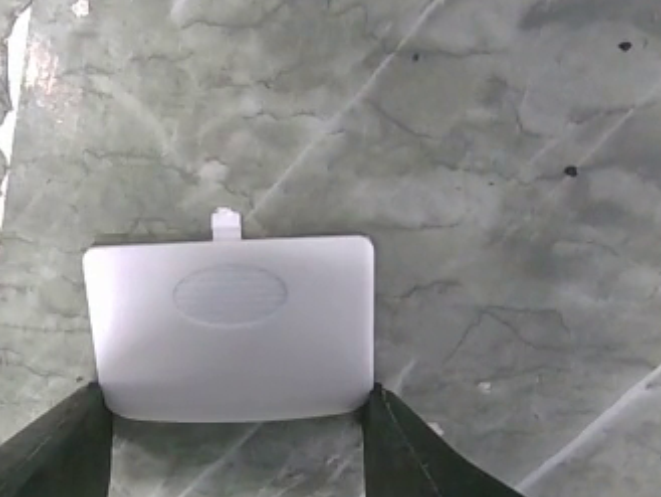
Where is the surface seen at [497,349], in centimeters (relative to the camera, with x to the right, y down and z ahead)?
(3.0, 1.9, 14.7)

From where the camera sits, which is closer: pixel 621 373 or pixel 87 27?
pixel 87 27

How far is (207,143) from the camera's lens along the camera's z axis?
127 millimetres

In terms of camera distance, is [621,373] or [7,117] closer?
[7,117]

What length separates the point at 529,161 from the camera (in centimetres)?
13.2

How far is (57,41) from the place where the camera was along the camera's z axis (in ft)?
0.388

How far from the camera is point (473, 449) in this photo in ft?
0.513

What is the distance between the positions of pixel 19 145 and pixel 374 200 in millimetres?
58

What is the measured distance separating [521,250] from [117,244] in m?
0.069

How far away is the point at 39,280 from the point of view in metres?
0.135

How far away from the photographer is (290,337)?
13.9cm

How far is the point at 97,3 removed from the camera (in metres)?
0.117

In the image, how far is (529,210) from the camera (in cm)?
13.6

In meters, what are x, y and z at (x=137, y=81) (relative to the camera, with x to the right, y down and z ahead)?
(-0.030, -0.026, 0.122)

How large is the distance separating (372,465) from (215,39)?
7.1cm

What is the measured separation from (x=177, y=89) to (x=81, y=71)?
0.015m

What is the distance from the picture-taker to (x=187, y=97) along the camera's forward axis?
123 millimetres

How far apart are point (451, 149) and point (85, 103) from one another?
0.058 metres

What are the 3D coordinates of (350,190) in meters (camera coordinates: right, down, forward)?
(0.003, -0.009, 0.132)

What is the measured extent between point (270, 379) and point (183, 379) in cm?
1.6

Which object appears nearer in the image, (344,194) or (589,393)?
(344,194)
